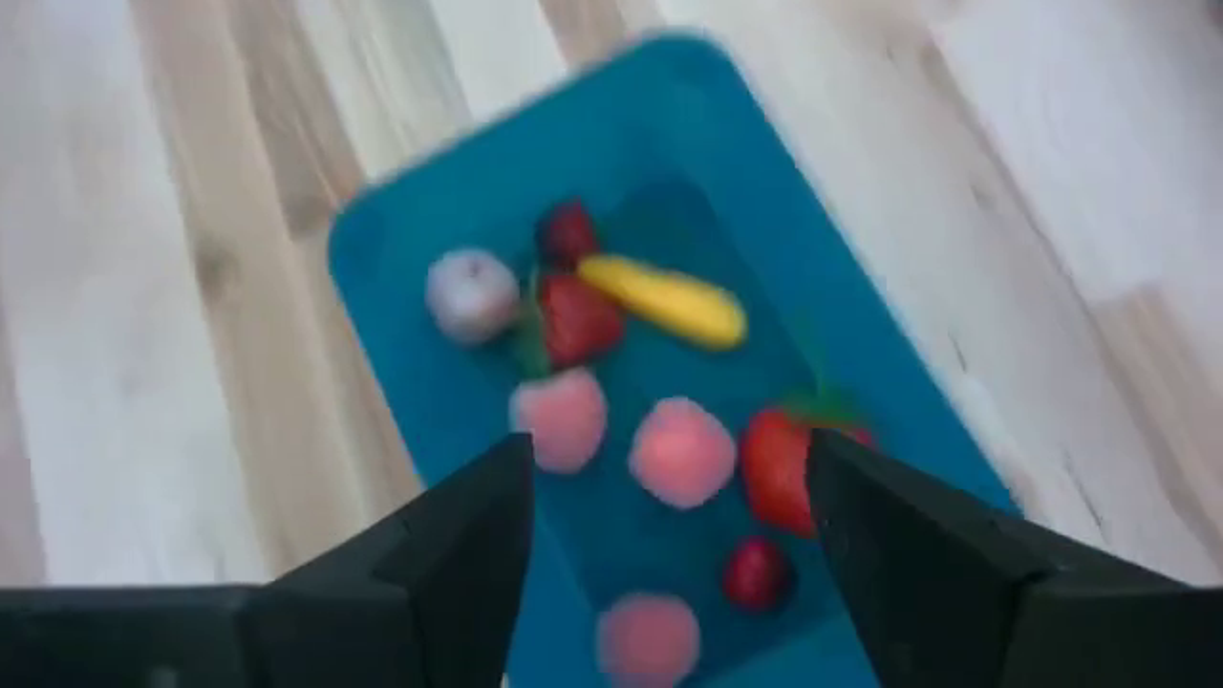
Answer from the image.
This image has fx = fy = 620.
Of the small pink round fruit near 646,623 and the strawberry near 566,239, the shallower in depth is the small pink round fruit.
